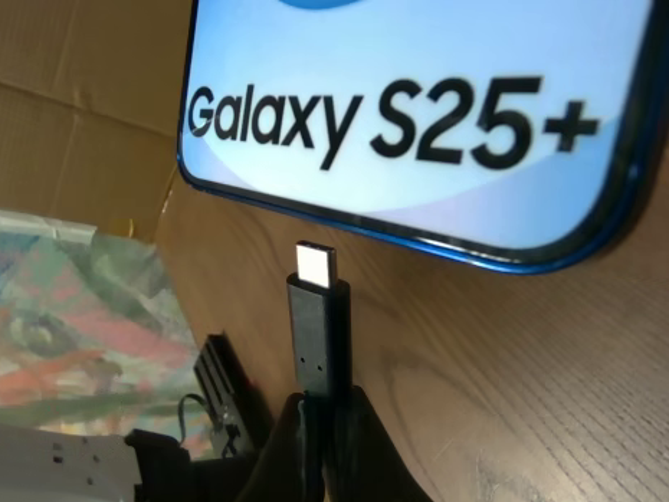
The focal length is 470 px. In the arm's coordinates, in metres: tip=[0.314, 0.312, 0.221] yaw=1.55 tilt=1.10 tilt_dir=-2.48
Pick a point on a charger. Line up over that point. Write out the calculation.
Charger: at (321, 324)
Spot straight below the gripper: (666, 425)
Offset right in the image ~ 0.011 m, ignoring height (the point only appears left of the landing spot because of the viewpoint)
Offset up in the image ~ 0.018 m
Image right, in the arm's axes = (cos(yaw), sin(yaw)) = (cos(1.55), sin(1.55)) = (0.021, 1.000)
Image up, in the arm's axes = (-sin(yaw), cos(yaw)) = (-1.000, 0.021)
Move = offset right * image right + offset up * image up = 0.011 * (0.021, 1.000) + 0.018 * (-1.000, 0.021) = (-0.018, 0.011) m
New position = tip + move = (0.314, 0.312) + (-0.018, 0.011) = (0.296, 0.323) m
Distance to move = sqrt((-0.018)**2 + 0.011**2) = 0.021 m
Lined up to begin with (within 0.02 m)? 0.021 >= 0.02, so no
